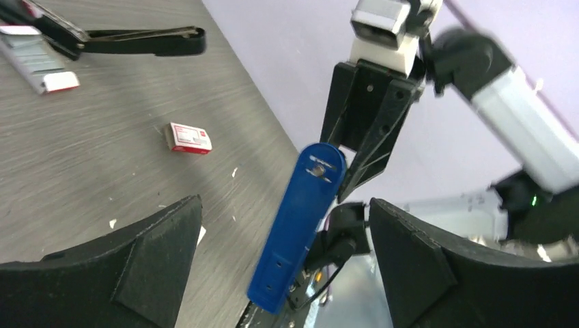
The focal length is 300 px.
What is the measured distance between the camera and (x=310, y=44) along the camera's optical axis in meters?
0.70

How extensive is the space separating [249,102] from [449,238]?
0.63 metres

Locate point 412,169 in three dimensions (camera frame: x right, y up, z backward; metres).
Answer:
(0.309, -0.010, -0.739)

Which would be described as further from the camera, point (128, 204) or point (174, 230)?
point (128, 204)

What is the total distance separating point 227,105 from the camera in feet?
1.93

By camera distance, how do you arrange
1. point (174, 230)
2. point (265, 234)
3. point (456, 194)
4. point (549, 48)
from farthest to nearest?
point (456, 194), point (549, 48), point (265, 234), point (174, 230)

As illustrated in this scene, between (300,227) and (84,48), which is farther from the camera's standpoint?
(84,48)

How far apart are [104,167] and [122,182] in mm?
25

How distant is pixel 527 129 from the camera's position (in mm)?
342

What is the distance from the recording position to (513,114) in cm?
33.6

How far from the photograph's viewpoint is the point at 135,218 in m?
0.33

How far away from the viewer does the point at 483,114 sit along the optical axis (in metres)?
0.35

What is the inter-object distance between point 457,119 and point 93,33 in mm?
696

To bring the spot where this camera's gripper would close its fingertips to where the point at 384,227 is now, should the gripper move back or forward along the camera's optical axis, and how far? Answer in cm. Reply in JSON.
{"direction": "back", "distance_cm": 2.7}

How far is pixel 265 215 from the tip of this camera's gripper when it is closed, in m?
0.39

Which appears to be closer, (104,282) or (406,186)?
(104,282)

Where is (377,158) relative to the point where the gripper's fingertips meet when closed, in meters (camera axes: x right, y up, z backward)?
(0.091, 0.026, -0.147)

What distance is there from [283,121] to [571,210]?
582 millimetres

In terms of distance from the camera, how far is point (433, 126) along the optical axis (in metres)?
0.69

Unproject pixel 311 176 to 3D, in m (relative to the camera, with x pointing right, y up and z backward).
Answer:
(0.018, -0.008, -0.232)

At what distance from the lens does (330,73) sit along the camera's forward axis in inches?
27.90

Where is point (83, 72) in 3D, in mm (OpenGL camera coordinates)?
(-250, 113, -354)

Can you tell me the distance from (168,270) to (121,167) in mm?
279

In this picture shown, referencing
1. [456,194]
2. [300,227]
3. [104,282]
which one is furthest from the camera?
[456,194]

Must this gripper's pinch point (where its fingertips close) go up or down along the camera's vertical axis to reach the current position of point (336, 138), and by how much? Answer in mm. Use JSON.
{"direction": "up", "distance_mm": 46}

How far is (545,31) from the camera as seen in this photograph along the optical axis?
0.56m
